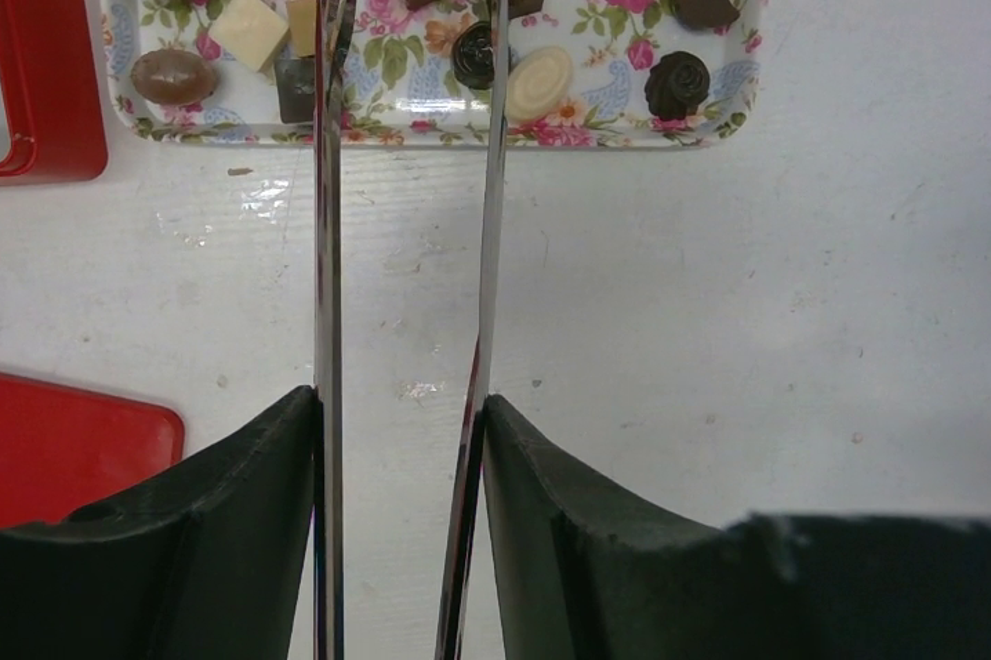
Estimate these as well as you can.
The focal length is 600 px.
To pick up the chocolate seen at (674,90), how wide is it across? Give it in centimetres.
Just about 2.7 cm.

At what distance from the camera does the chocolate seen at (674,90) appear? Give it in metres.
The camera is 0.264 m from the chocolate seen at (674,90).

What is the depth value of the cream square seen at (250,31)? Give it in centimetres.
That's 26.3 cm.

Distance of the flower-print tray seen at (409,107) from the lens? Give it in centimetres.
Estimated at 28.4 cm.

